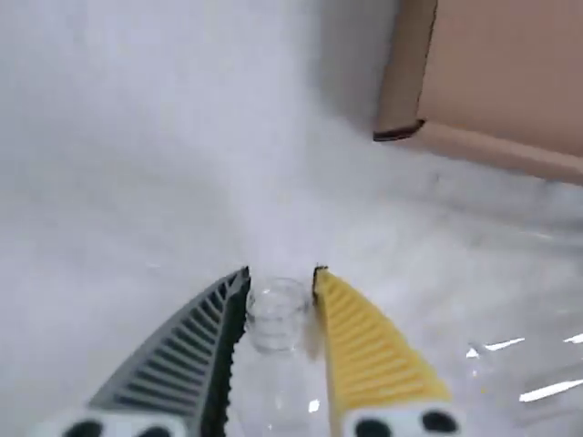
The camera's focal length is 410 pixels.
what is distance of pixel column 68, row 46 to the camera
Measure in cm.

15.8 cm.

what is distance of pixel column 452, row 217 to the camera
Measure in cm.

17.8 cm.

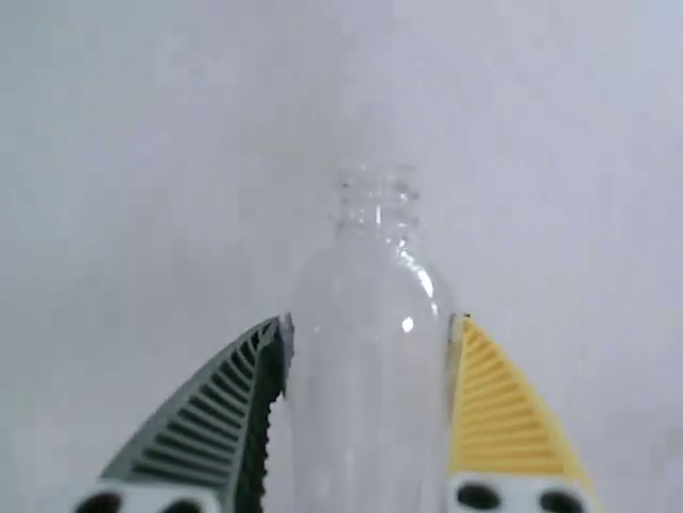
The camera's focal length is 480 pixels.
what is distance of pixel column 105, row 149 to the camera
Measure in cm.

28.6 cm.

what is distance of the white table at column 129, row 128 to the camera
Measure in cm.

28.7 cm.

